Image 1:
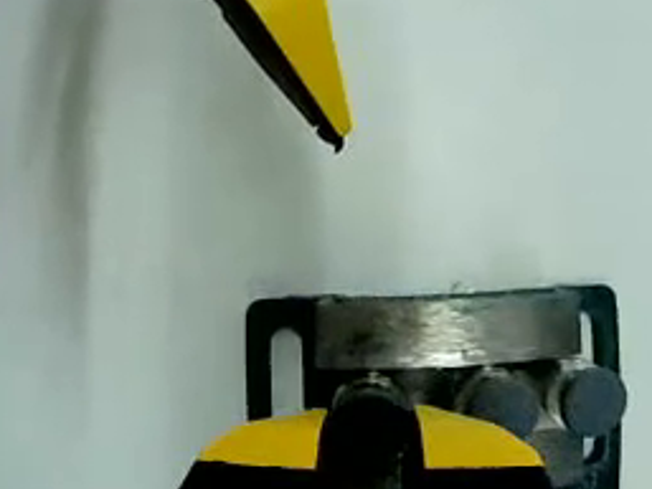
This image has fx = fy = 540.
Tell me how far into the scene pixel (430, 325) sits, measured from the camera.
That's 0.155 m.
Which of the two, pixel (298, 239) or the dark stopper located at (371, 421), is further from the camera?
That would be pixel (298, 239).
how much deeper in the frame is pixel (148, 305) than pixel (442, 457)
Around 0.116 m, I think.
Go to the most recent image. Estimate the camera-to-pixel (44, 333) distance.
Estimated at 0.210 m.
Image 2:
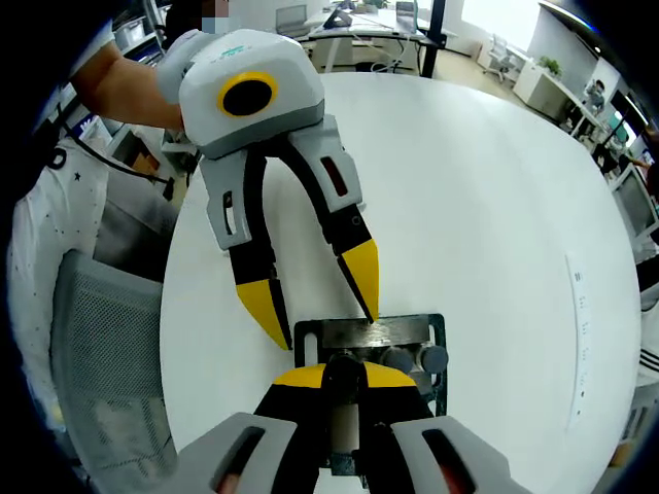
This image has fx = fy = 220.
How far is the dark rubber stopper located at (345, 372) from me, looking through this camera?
Approximately 0.115 m.
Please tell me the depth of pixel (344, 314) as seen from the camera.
The depth is 0.196 m.
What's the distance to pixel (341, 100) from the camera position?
The camera is 0.316 m from pixel (341, 100).
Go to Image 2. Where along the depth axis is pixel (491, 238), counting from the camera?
The camera is 0.214 m from pixel (491, 238).
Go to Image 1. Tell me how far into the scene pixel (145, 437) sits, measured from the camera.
Roughly 0.201 m.
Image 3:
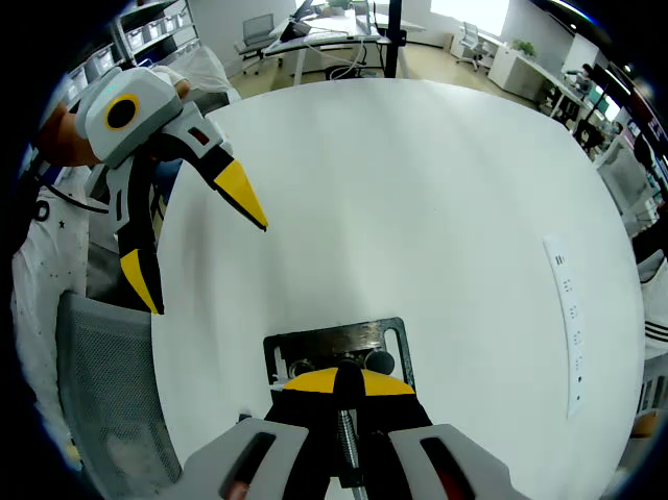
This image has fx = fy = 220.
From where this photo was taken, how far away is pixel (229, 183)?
Roughly 0.119 m from the viewpoint.
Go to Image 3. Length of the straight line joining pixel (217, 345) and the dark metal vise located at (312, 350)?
I'd say 0.126 m.
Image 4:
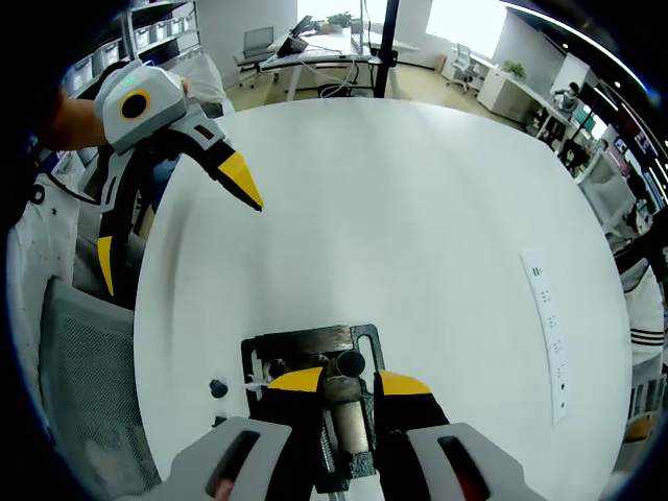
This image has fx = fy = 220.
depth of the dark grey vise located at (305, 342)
Roughly 0.167 m.
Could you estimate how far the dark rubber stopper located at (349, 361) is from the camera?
About 0.144 m from the camera.
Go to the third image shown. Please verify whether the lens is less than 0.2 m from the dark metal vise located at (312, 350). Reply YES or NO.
YES
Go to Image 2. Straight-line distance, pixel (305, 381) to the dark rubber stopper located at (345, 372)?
That's roughly 0.039 m.
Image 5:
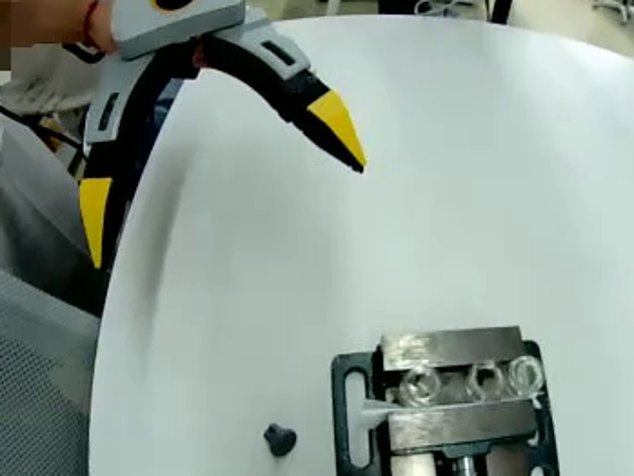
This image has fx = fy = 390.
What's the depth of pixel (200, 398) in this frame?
Roughly 0.226 m from the viewpoint.
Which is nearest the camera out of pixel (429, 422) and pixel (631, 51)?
That would be pixel (429, 422).
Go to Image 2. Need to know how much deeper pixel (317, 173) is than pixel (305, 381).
By about 0.034 m.
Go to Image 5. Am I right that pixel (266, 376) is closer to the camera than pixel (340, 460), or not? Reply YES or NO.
NO
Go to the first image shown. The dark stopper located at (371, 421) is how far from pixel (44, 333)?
Somewhere around 0.158 m.
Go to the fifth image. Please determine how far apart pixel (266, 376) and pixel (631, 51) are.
I'd say 3.803 m.
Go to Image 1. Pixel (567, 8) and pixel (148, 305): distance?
I get 0.224 m.
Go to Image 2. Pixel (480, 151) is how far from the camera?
0.265 m or so.
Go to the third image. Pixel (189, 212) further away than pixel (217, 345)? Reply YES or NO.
YES
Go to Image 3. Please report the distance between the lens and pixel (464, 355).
Roughly 0.195 m from the viewpoint.
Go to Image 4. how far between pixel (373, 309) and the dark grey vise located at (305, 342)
The distance is about 0.086 m.
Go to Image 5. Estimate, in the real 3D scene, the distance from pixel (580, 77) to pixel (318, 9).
It comes to 2.264 m.
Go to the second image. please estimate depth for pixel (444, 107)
0.310 m or so.
